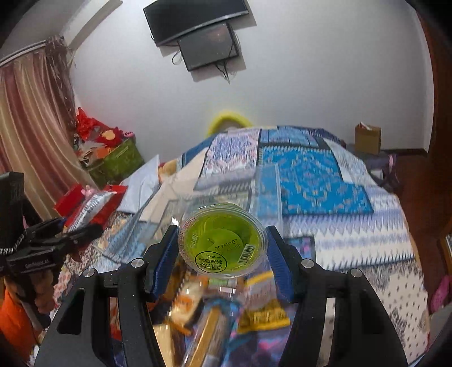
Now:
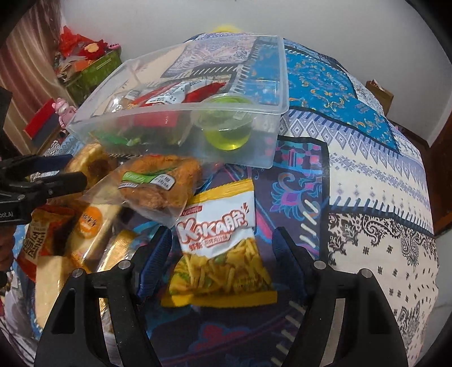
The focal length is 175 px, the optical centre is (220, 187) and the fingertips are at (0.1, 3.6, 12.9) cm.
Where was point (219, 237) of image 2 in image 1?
[260, 299]
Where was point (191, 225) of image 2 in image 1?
[246, 296]
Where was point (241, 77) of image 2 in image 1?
[256, 193]
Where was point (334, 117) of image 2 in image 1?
[319, 212]
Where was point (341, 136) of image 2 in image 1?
[324, 225]
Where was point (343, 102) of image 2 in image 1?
[326, 194]
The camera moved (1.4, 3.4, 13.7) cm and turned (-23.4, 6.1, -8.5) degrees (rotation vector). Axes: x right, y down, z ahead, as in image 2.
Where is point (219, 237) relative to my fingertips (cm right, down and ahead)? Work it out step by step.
In image 1: (260, 299)
Lens distortion: too large to triangulate
Depth: about 10.5 cm
Right of the camera = (x - centre x) * depth / focal length = (219 - 220) * 10.5 / 175 = -0.1 cm
Down from the camera = (y - centre y) * depth / focal length = (237 - 187) * 10.5 / 175 = 3.0 cm
Offset = (right, down, depth) - fingertips = (-0.1, 3.0, 10.5) - (0.1, 3.6, 12.9) = (-0.2, -0.6, -2.4) cm
Between the fingers? maybe
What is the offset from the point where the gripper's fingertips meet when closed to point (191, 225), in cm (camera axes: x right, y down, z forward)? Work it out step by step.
In image 1: (246, 296)
Lens distortion: too large to triangulate
Depth: about 11.0 cm
Right of the camera = (x - centre x) * depth / focal length = (191 - 220) * 11.0 / 175 = -1.8 cm
Down from the camera = (y - centre y) * depth / focal length = (225 - 187) * 11.0 / 175 = 2.4 cm
Offset = (right, down, depth) - fingertips = (-1.8, 2.4, 11.0) - (0.1, 3.6, 12.9) = (-1.9, -1.2, -1.9) cm
Between the fingers? maybe
